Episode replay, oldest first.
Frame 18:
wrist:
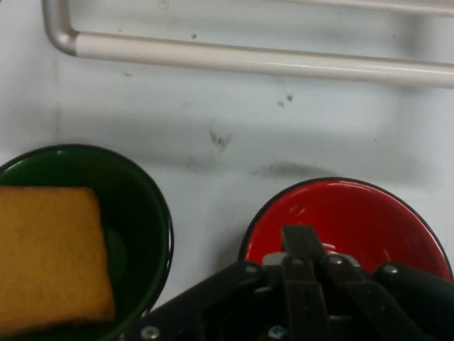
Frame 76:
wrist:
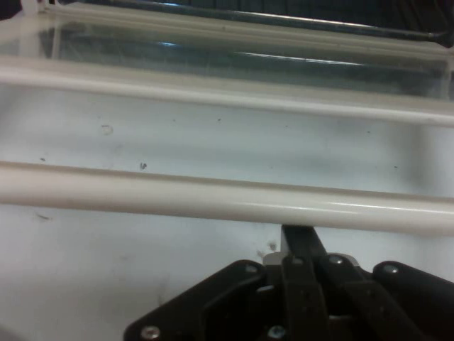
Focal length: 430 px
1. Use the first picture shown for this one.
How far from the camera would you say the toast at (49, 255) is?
12.3 in.
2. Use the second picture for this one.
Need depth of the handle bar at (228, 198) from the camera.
7.3 in.
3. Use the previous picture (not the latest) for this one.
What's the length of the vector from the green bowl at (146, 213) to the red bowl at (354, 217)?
6.6 in.
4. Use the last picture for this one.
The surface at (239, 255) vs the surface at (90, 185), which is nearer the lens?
The surface at (90, 185).
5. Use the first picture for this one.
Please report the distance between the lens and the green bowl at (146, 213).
13.3 in.
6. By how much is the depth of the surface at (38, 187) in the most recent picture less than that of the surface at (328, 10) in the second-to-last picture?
12.0 in.
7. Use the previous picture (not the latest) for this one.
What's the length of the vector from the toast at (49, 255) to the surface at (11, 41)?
9.7 in.
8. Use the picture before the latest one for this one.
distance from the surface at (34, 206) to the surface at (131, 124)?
4.9 in.
